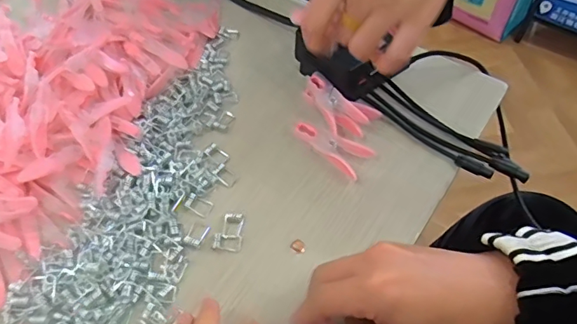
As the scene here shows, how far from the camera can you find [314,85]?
0.47 metres

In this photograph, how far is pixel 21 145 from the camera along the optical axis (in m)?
0.42

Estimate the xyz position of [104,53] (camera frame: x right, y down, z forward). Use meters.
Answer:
(-0.183, -0.108, 0.486)

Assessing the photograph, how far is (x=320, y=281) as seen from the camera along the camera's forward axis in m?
0.31

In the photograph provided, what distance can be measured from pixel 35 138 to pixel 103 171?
0.231 ft

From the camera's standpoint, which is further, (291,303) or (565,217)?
(565,217)

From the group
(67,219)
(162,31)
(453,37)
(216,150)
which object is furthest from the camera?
(453,37)

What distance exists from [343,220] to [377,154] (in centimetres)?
7.6

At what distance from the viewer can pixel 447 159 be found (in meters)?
0.44

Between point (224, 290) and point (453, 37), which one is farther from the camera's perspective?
point (453, 37)

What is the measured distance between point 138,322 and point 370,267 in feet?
0.58

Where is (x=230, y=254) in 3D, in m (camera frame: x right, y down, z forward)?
(-0.046, 0.073, 0.388)

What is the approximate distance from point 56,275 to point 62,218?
5.4cm

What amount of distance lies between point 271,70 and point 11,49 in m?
0.25

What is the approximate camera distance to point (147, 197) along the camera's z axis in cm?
40.2

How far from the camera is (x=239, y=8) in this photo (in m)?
0.56

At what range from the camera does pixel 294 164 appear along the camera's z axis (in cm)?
43.6

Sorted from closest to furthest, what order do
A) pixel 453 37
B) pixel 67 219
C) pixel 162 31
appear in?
pixel 67 219, pixel 162 31, pixel 453 37

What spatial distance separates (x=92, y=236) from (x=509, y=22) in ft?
4.91

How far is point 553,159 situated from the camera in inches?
53.23

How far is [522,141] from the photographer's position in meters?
1.37

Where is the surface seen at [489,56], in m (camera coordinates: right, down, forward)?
(0.630, -0.330, 1.534)

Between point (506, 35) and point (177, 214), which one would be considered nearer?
point (177, 214)
